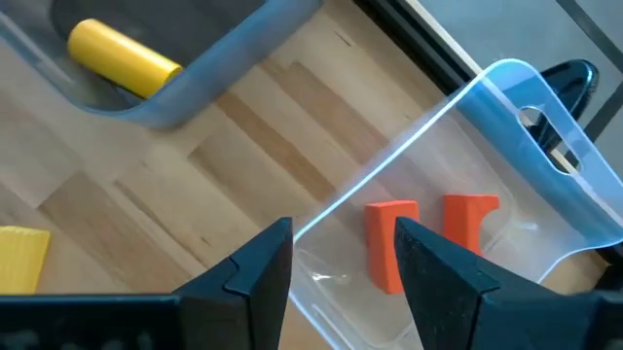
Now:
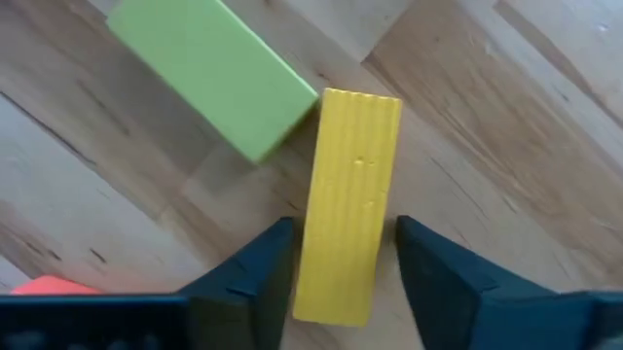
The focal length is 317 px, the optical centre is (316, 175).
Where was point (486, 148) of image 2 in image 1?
[105, 254]
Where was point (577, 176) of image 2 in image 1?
[156, 268]
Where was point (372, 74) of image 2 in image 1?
[42, 215]
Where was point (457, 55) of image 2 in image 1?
[91, 207]
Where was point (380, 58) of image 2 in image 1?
[47, 207]
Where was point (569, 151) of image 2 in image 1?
[152, 255]
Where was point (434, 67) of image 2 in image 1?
[78, 212]
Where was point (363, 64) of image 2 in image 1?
[37, 210]
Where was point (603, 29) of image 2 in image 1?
[169, 196]
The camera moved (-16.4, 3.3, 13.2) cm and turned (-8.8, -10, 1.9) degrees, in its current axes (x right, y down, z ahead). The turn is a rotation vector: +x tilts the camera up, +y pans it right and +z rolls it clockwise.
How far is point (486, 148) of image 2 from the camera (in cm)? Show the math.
Match in image 1: (105, 254)
Lens distortion: small
Without the rotation = (105, 254) rotated by (8.8, 10, -1.9) degrees = (183, 204)
Parallax in x = 183 - 486 = -303 px
Pixels from centre = 183 - 316 = -133 px
Depth = (focal length * move right - pixels from centre * move ahead) / parallax = (317 * (-16.4) - (-133) * 13.2) / (-303) = (-5198.8 - (-1755.6)) / (-303) = -3443.2 / (-303) = 11.4 cm
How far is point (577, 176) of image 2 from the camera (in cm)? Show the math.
Match in image 1: (156, 268)
Lens distortion: small
Without the rotation = (156, 268) rotated by (8.8, 10, -1.9) degrees = (226, 216)
Parallax in x = 226 - 577 = -351 px
Pixels from centre = 226 - 316 = -90 px
Depth = (focal length * move right - pixels from centre * move ahead) / parallax = (317 * (-16.4) - (-90) * 13.2) / (-351) = (-5198.8 - (-1188)) / (-351) = -4010.8 / (-351) = 11.4 cm
